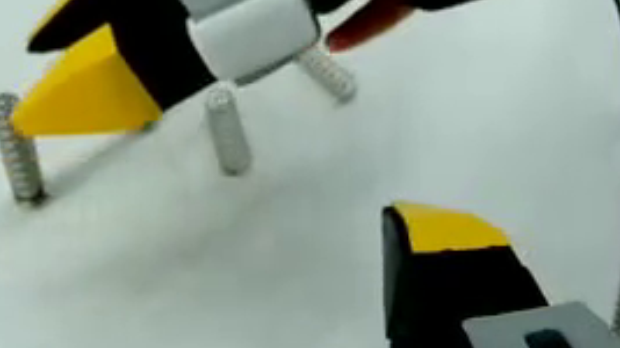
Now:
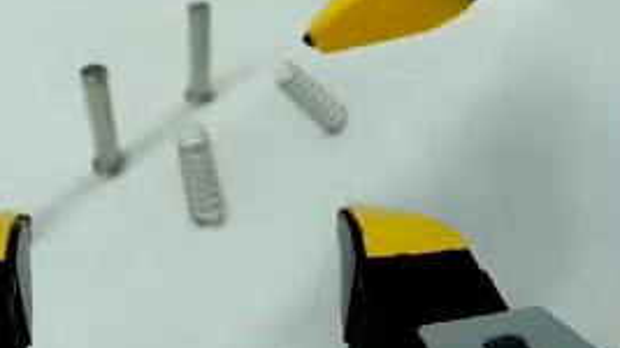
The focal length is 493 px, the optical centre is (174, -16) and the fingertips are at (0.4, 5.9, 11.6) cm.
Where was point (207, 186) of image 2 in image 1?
[234, 139]
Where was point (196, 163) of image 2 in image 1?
[223, 121]
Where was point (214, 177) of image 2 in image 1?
[240, 131]
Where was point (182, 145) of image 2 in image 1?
[209, 105]
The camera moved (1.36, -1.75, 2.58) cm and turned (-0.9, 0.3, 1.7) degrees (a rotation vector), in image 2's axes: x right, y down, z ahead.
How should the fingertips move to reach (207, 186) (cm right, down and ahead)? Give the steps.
Same point in image 1: (234, 139)
Lens distortion: too large to triangulate
Depth ≈ 20.5 cm
Right of the camera ≈ 1.4 cm
Down from the camera ≈ 8.9 cm
Offset = (right, down, depth) - fingertips = (1.4, 8.9, 20.5) - (0.4, 5.9, 11.6) = (1.0, 3.0, 8.9) cm
If I closed now, would that point be between the fingertips? no
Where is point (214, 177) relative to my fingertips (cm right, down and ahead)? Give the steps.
Same point in image 1: (240, 131)
Lens distortion: too large to triangulate
Depth ≈ 20.9 cm
Right of the camera ≈ 1.8 cm
Down from the camera ≈ 8.7 cm
Offset = (right, down, depth) - fingertips = (1.8, 8.7, 20.9) - (0.4, 5.9, 11.6) = (1.4, 2.8, 9.3) cm
If I closed now, would that point be between the fingertips? no
